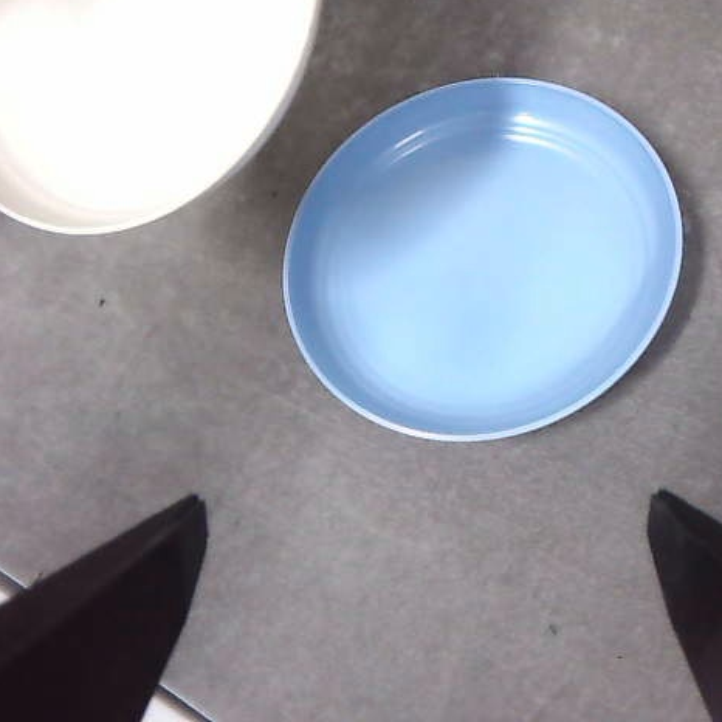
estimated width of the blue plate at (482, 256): 19.6 cm
